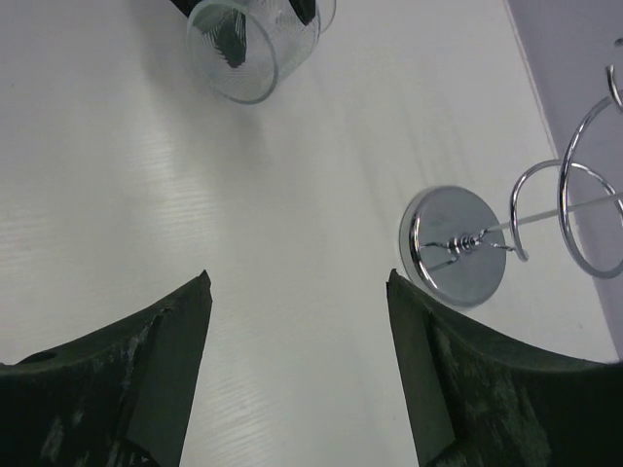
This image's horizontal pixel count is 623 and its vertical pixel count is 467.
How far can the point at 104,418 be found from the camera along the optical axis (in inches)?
2.93

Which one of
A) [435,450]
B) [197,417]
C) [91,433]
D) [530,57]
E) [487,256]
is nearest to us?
[91,433]

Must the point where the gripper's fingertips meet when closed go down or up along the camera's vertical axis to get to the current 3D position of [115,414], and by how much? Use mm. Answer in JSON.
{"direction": "down", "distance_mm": 18}

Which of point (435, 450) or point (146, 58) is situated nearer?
point (435, 450)

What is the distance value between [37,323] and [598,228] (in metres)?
0.677

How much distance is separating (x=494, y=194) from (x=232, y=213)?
347 mm

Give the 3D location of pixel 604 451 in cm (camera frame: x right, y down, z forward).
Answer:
(3.4, 2.5, 4.4)

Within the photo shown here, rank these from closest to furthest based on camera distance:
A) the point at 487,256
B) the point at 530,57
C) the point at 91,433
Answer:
the point at 91,433 → the point at 487,256 → the point at 530,57

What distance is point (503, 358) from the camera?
7.0 centimetres

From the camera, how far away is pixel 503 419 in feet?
0.196

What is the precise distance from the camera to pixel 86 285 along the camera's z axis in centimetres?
30.3

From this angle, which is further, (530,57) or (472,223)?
(530,57)

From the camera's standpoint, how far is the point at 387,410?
38.5cm

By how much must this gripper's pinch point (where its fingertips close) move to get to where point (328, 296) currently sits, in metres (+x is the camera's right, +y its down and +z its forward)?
(0.020, 0.041, 0.234)

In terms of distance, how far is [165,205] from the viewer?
338 mm

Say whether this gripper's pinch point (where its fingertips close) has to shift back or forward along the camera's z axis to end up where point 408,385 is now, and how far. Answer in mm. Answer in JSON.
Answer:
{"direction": "back", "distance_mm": 29}

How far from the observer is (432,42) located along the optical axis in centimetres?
51.1

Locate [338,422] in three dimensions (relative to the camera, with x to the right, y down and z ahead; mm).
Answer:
(23, 179, 362)

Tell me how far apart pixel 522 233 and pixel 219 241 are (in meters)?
0.399

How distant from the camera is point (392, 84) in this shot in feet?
1.537

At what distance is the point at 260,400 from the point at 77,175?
248mm

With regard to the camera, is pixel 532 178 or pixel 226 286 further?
pixel 532 178

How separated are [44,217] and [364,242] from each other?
291 mm

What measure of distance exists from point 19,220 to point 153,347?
0.275 m

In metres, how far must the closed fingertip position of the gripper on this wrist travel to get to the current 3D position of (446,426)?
0.077

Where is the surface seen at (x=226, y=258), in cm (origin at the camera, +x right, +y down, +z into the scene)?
(-8.0, 2.1, 35.0)

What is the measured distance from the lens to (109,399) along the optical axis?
76 millimetres
